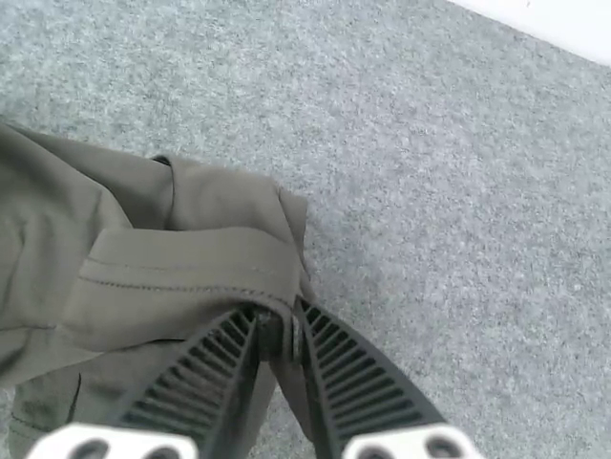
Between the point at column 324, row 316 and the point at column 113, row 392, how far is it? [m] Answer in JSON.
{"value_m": 0.139}
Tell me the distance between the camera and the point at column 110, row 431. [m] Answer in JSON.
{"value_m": 0.073}
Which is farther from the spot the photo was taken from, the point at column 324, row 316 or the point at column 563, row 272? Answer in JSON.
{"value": "point at column 563, row 272"}
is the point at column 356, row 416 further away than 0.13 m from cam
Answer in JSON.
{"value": false}
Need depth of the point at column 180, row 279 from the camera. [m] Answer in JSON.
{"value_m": 0.136}
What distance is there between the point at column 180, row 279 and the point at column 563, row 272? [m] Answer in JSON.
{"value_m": 0.324}
